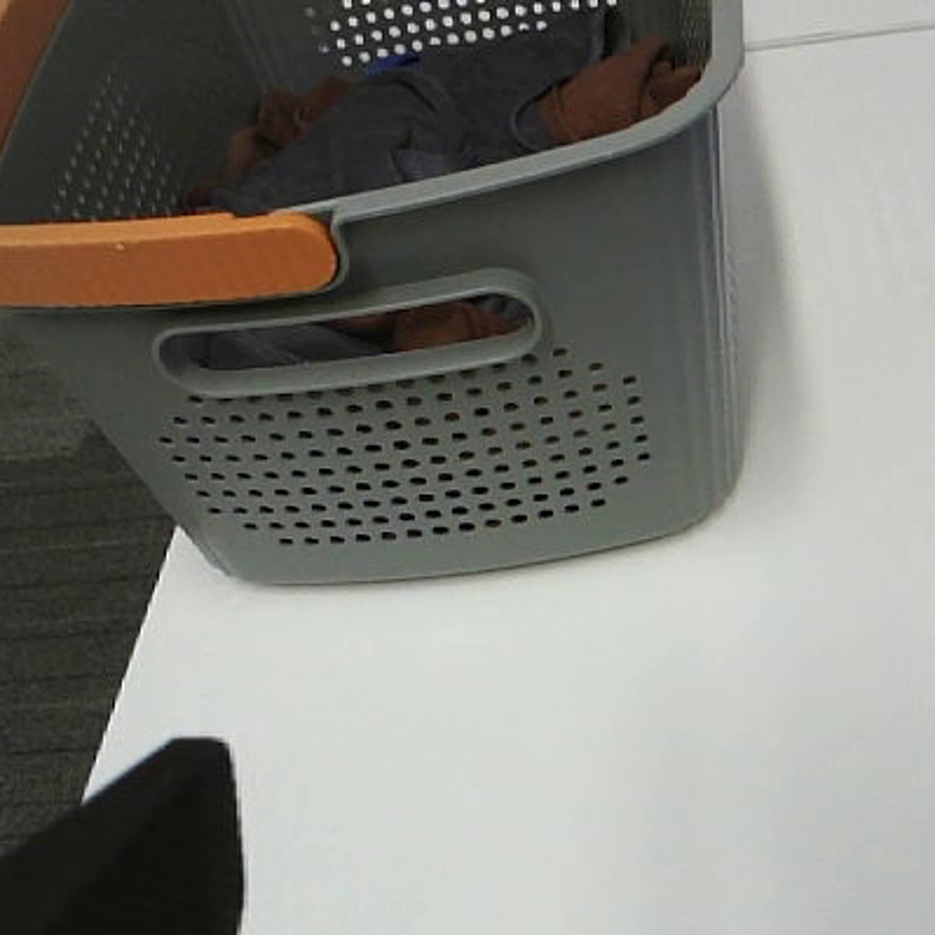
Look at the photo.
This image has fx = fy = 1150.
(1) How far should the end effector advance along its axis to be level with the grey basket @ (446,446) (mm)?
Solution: Still 282 mm.
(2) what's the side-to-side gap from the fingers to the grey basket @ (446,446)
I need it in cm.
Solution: About 5.2 cm to the left, I think.
